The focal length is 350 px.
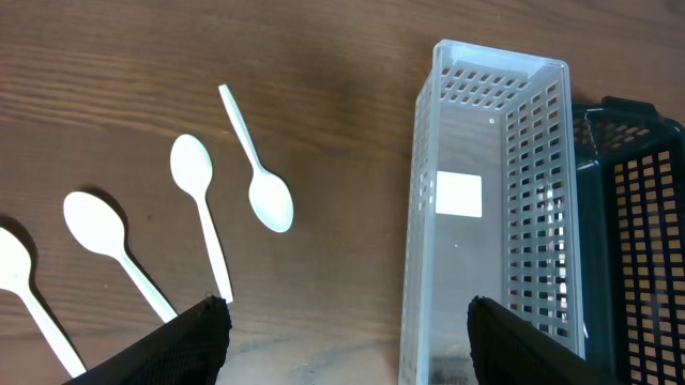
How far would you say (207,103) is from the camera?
35.5 cm

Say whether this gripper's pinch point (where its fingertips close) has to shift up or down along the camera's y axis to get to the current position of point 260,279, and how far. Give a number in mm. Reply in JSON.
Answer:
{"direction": "down", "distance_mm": 48}

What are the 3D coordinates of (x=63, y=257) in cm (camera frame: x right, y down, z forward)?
(-25.1, 5.7, 30.7)

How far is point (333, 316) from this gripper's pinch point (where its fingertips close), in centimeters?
24.8

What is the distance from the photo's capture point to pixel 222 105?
0.357 m

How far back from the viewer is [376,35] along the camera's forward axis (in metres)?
0.400

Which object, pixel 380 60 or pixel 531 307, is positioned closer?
pixel 531 307

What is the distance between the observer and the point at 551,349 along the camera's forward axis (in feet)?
0.209

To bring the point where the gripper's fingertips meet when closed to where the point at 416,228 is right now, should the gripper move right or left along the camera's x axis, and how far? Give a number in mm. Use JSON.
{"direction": "right", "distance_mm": 67}

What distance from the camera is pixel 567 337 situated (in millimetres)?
270

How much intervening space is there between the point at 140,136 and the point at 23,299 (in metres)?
0.171

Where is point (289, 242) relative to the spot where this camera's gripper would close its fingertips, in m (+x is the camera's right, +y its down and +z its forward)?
(-0.053, 0.014, 0.242)

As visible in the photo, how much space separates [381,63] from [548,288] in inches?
11.09

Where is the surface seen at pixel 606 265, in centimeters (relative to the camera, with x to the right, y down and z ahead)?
(28.1, 7.8, 37.0)

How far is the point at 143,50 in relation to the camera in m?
0.358

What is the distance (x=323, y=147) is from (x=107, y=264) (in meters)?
0.228

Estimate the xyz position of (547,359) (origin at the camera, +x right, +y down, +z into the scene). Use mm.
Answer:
(36, 30, 62)

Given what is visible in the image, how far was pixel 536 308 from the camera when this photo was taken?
30.8 centimetres

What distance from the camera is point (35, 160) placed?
0.321 meters

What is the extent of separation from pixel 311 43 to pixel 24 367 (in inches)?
15.72

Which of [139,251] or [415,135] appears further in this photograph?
[415,135]

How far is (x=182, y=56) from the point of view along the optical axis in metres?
0.362

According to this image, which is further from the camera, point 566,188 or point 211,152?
point 211,152

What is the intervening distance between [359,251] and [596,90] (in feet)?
1.185

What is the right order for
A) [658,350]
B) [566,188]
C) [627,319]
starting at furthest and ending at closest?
[627,319], [658,350], [566,188]

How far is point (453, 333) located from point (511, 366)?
0.290 metres

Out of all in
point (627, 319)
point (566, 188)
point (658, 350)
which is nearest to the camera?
point (566, 188)
